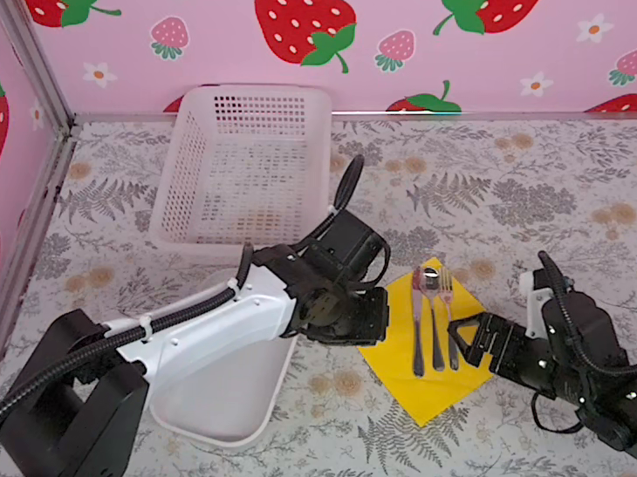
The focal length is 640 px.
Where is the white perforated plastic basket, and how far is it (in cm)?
(243, 162), 117.0 cm
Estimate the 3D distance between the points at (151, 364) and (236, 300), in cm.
10.5
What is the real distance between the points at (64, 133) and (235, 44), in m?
0.40
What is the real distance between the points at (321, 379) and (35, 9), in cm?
78.1
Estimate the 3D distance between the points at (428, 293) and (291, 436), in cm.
29.1
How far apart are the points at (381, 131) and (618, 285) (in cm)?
49.5
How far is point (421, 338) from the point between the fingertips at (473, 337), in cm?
10.7
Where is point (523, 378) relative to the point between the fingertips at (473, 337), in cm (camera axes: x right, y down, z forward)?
3.6, 2.2, -10.7
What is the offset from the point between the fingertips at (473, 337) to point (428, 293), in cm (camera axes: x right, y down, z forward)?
-4.4, -3.7, 12.0
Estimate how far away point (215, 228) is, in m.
1.07
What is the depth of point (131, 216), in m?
1.10
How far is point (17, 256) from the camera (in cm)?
110.1
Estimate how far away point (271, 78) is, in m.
1.19
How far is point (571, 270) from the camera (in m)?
1.03
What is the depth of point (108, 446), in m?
0.46
